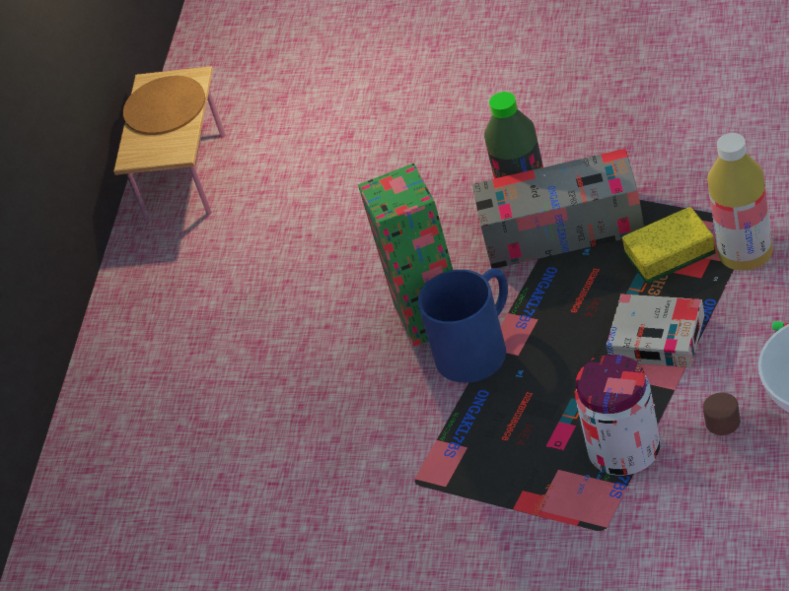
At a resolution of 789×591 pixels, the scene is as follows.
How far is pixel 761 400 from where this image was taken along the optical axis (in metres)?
2.34

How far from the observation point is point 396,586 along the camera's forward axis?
227.4 centimetres

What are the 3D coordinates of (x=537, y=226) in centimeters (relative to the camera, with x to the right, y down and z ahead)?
(16.1, -7.8, 251.6)

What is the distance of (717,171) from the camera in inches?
94.37

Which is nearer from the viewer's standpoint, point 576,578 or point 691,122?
point 576,578

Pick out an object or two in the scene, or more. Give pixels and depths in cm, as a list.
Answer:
- cylinder [721, 414]: 230.5 cm
- box [405, 239]: 238.8 cm

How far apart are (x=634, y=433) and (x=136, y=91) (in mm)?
837

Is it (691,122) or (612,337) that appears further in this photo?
(691,122)

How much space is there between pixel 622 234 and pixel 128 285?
592 millimetres

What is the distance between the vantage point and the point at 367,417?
2.44 m

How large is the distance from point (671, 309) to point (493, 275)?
19.6cm

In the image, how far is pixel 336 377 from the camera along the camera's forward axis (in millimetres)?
2491

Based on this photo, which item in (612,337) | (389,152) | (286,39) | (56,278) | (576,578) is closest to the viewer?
(576,578)

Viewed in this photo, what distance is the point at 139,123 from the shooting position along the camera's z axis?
106.38 inches

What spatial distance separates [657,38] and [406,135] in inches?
13.20

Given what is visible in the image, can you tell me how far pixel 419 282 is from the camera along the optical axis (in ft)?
7.99

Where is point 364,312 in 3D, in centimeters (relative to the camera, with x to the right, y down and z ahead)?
(-3.4, 2.0, 255.2)

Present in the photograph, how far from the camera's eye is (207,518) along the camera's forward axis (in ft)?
7.83
